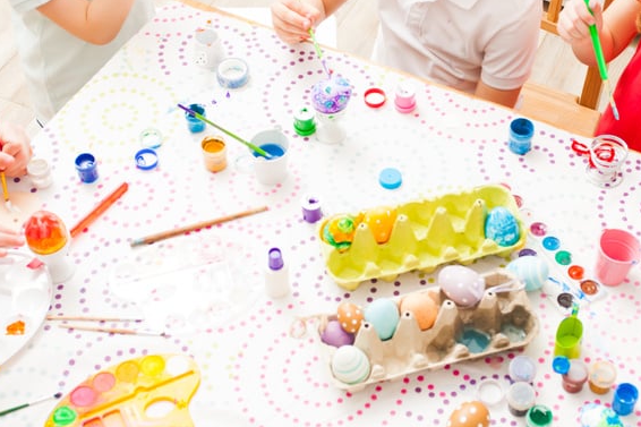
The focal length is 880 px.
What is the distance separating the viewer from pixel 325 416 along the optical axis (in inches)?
45.3

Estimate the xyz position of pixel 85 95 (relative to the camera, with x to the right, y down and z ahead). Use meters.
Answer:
(-0.39, -0.20, 1.52)

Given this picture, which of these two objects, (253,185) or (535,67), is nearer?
(253,185)

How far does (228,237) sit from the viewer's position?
134 centimetres

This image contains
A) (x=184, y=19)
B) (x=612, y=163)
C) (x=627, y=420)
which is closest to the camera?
(x=627, y=420)

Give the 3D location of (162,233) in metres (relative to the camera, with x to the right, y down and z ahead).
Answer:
(-0.23, 0.03, 1.34)

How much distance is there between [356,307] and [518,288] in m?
0.23

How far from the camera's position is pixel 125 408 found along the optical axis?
3.87 feet

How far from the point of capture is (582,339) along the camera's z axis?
1.20 meters

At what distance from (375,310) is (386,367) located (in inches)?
3.0

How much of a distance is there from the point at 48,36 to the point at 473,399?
1214mm

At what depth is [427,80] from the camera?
1.53 meters

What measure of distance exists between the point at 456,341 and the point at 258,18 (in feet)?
3.67

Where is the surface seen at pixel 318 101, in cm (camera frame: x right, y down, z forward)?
(0, -18, 144)

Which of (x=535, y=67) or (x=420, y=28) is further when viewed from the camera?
(x=535, y=67)

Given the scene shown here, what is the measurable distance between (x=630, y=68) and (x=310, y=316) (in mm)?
869

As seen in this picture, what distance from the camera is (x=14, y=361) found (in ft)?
4.03

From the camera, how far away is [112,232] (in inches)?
53.2

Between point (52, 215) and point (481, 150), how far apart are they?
662mm

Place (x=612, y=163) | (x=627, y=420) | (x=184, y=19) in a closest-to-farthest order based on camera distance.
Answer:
(x=627, y=420) < (x=612, y=163) < (x=184, y=19)

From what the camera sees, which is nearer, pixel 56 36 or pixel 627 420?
pixel 627 420

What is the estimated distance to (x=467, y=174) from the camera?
1.39 m

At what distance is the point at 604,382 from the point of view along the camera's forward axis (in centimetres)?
114
